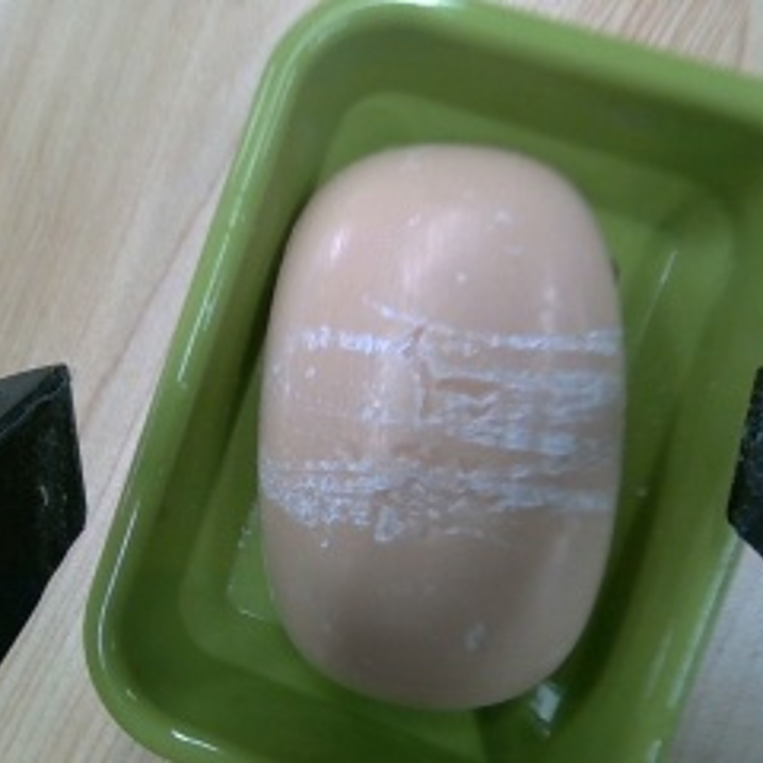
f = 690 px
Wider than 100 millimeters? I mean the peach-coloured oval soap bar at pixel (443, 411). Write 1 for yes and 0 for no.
0
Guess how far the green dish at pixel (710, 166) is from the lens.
11.0 centimeters
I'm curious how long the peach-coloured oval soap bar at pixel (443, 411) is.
8.9 centimeters
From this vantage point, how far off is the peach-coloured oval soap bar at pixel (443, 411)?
10.0 centimeters
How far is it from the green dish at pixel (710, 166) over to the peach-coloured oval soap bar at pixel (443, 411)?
6.0 centimeters
